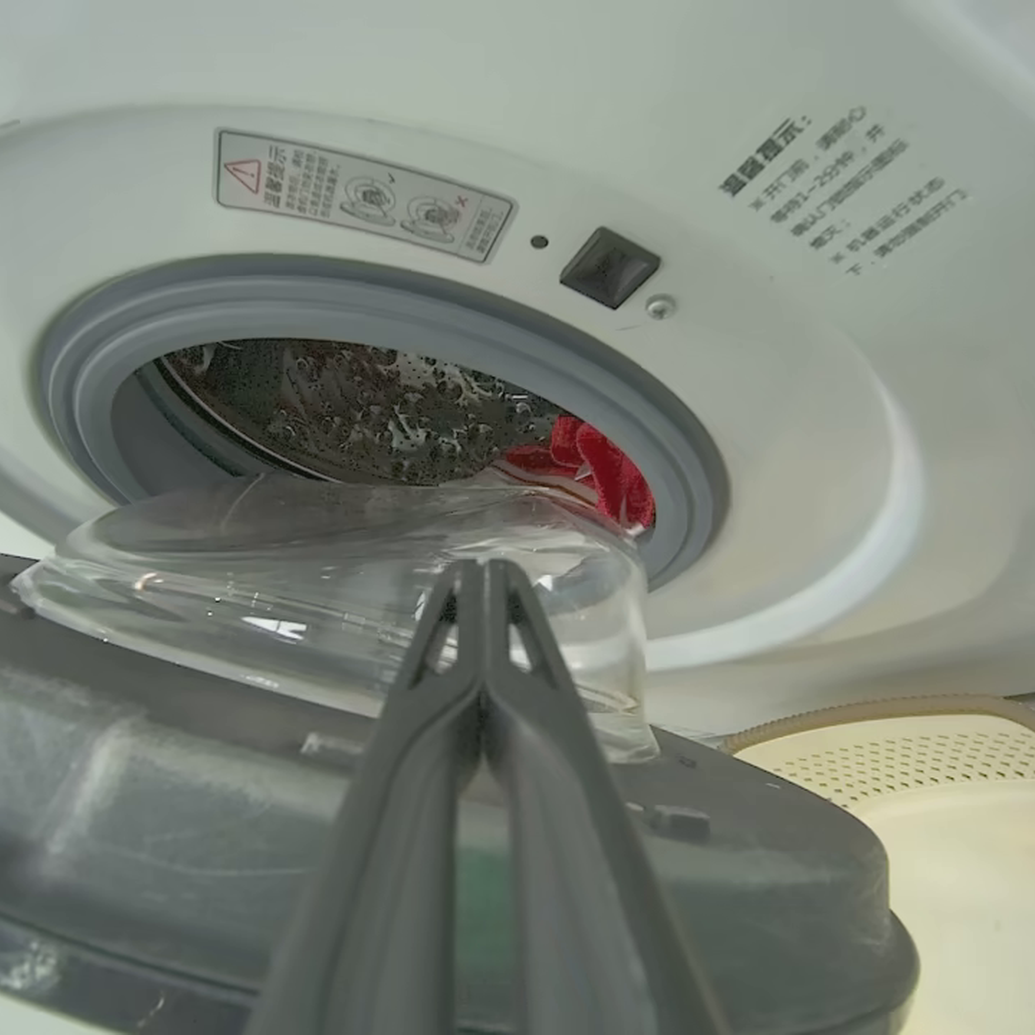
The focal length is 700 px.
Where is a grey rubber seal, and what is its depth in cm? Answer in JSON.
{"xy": [112, 347], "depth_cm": 26.1}
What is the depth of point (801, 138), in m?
0.14
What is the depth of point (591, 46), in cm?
13.3
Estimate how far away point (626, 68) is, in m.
0.14
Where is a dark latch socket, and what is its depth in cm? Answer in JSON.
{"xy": [608, 265], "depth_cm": 18.9}
